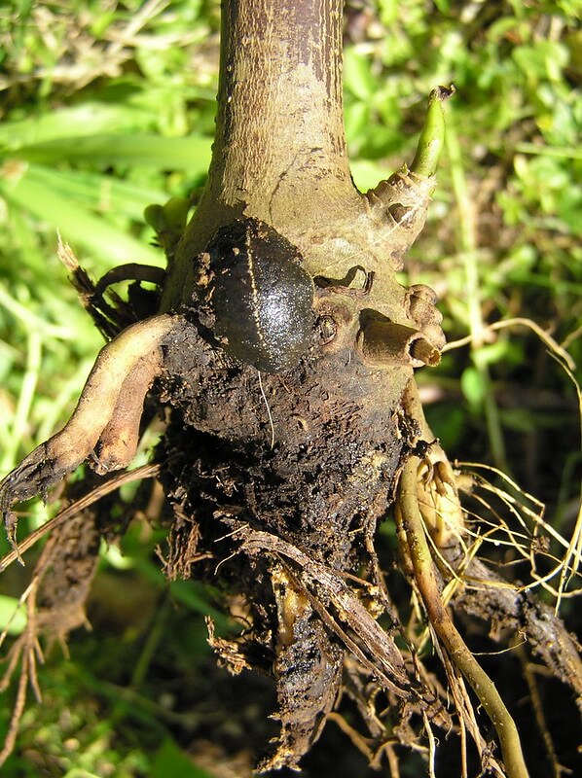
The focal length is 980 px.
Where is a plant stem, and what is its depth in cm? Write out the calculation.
Position in the image: (431, 134)
Endpoints: (422, 175), (443, 87)
Size in the image = sqrt((443 - 422)**2 + (175 - 87)**2) = 90 px
True size ~ 1.8 cm
Depth = focal length * true size / size in the image = 980 * 1.8 / 90 = 19.6 cm
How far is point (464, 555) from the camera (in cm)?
20.9
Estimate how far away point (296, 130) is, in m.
0.195
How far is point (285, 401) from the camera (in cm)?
18.9
